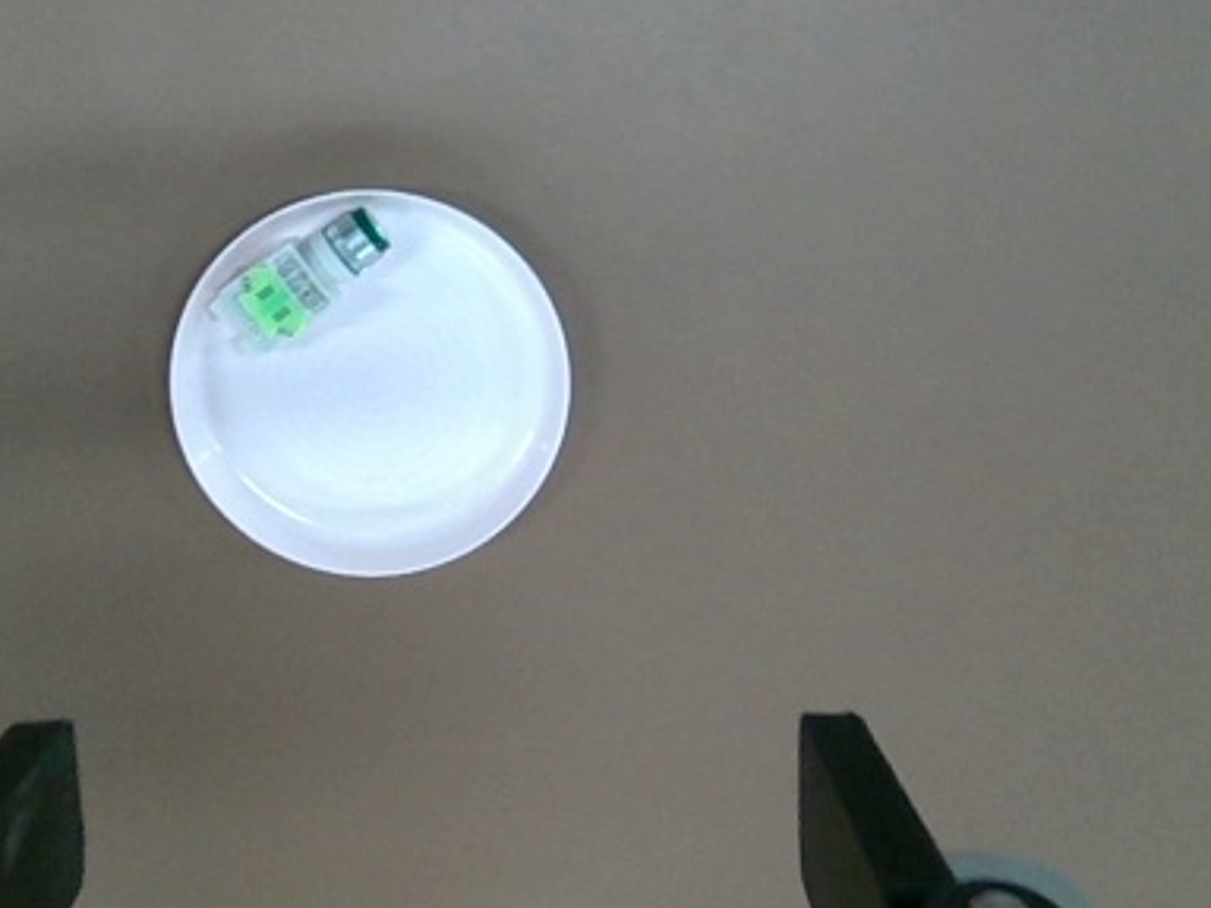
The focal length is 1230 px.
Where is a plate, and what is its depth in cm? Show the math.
Position in the image: (376, 446)
Edge pixels: (171, 383), (569, 383)
Apparent span = 569 − 171 = 398 px
True span ≈ 18.4 cm
Distance from the camera = focal length × true span / apparent span = 1230 × 18.4 / 398 = 56.9 cm
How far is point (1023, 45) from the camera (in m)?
0.571
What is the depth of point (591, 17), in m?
0.558
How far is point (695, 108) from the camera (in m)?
0.568
